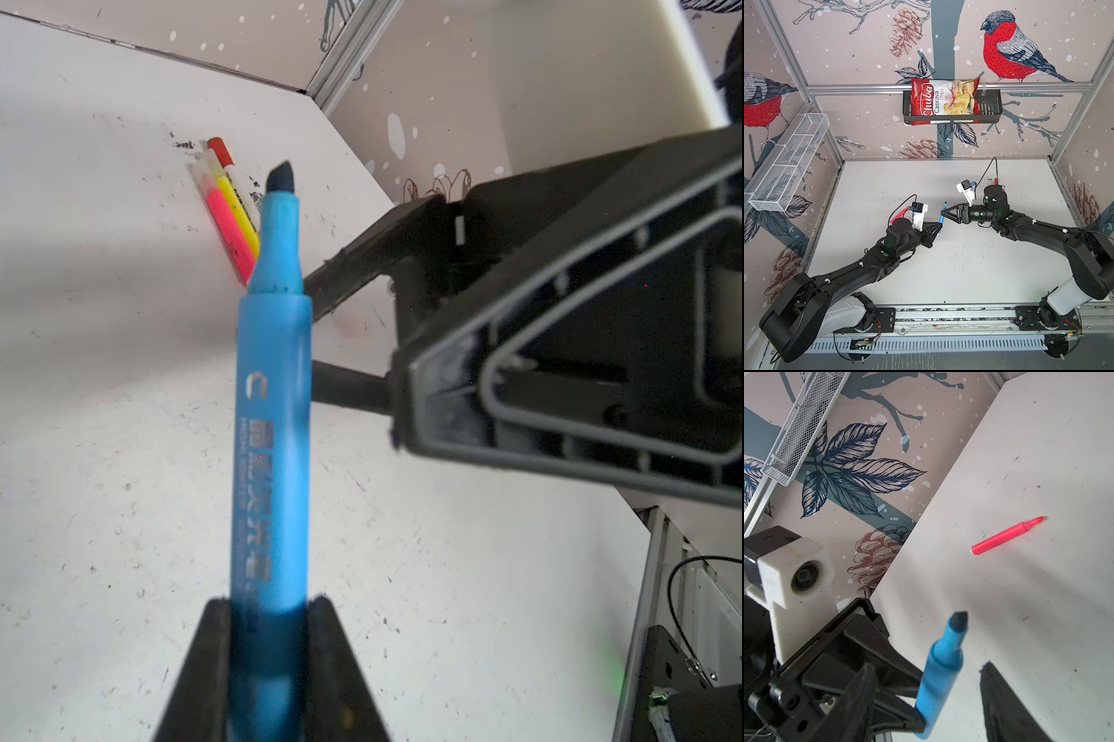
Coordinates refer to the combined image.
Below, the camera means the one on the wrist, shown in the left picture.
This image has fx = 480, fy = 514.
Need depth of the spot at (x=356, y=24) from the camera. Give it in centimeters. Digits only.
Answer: 71.2
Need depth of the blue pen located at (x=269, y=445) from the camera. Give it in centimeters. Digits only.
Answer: 8.8
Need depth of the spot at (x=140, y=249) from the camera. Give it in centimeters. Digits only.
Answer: 32.2
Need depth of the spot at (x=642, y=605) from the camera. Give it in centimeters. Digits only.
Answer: 53.5
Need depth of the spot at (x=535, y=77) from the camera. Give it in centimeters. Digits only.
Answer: 13.4
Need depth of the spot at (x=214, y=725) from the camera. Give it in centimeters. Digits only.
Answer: 6.4
